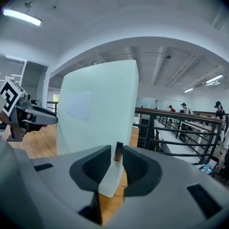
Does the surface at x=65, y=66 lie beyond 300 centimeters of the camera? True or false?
False
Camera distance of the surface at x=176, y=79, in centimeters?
About 341.5 centimeters
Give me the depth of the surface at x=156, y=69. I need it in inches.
About 132.8 inches
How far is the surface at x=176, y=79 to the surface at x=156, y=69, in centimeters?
About 187.5 centimeters
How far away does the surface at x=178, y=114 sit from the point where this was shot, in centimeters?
About 64.7 centimeters
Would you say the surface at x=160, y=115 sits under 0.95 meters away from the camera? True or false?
True
